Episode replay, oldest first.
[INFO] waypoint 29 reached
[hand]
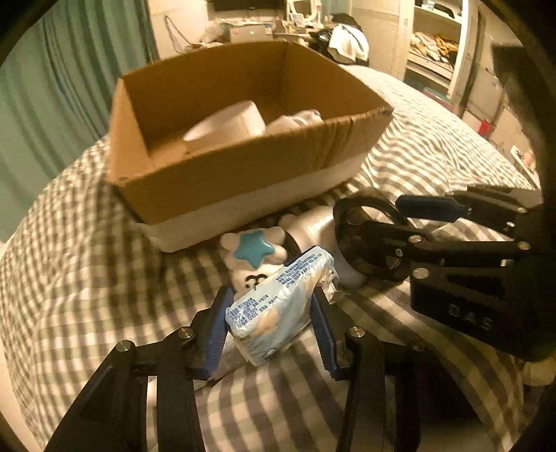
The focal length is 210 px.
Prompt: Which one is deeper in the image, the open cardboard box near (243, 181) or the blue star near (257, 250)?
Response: The blue star.

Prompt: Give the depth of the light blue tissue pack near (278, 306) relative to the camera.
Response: 108 mm.

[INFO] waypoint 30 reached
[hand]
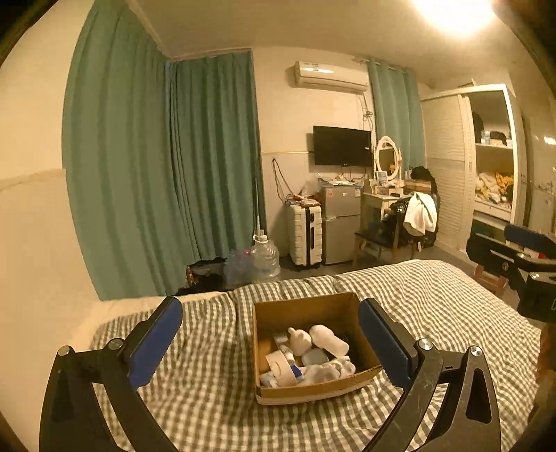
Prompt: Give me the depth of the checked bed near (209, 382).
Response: 321 mm.

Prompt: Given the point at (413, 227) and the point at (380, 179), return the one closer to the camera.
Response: The point at (413, 227).

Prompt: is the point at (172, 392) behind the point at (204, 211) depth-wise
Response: No.

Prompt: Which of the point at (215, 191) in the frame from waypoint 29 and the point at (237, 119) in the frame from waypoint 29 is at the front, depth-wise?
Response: The point at (215, 191) in the frame from waypoint 29.

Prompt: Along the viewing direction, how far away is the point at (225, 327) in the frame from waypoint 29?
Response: 99 mm.

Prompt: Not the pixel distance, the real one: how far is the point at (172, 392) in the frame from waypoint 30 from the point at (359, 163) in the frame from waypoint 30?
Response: 2539 mm.

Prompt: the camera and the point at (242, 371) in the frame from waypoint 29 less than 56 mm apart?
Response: No.

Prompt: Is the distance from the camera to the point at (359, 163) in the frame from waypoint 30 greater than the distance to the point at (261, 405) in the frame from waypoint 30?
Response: Yes.

